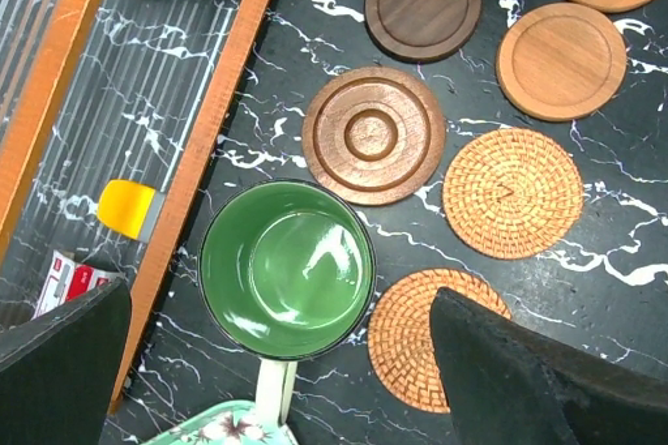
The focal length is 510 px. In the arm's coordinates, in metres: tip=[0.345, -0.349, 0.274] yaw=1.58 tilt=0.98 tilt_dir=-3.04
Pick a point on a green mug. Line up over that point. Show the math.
Green mug: pixel (286, 269)
Going straight down, the gripper lands at: (326, 289)
Error right in the picture ≈ -0.031 m
Error up in the picture ≈ 0.014 m
Picture right, in the arm's axes = (cos(yaw), sin(yaw)) = (cos(1.58), sin(1.58)) = (-0.009, 1.000)
Picture up, in the arm's axes = (-sin(yaw), cos(yaw)) = (-1.000, -0.009)
Move = error right × picture right + error up × picture up = -0.031 × (-0.009, 1.000) + 0.014 × (-1.000, -0.009) = (-0.014, -0.031) m
Goal = tip + move = (0.345, -0.349) + (-0.014, -0.031) = (0.331, -0.380) m
Length of the move = √((-0.014)² + (-0.031)²) = 0.034 m
Lined up before moving (within 0.02 m)? 0.034 ≥ 0.02, so no
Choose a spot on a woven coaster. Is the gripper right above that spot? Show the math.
Woven coaster: pixel (402, 336)
Going straight down, the gripper lands at: (326, 289)
Error right in the picture ≈ 0.056 m
Error up in the picture ≈ -0.036 m
Picture right, in the arm's axes = (cos(yaw), sin(yaw)) = (cos(1.58), sin(1.58)) = (-0.009, 1.000)
Picture up, in the arm's axes = (-sin(yaw), cos(yaw)) = (-1.000, -0.009)
Move = error right × picture right + error up × picture up = 0.056 × (-0.009, 1.000) + (-0.036) × (-1.000, -0.009) = (0.035, 0.056) m
Goal = tip + move = (0.345, -0.349) + (0.035, 0.056) = (0.380, -0.293) m
Length of the move = √(0.035² + 0.056²) = 0.066 m
Lined up (within 0.02 m)? 0.066 ≥ 0.02, so no
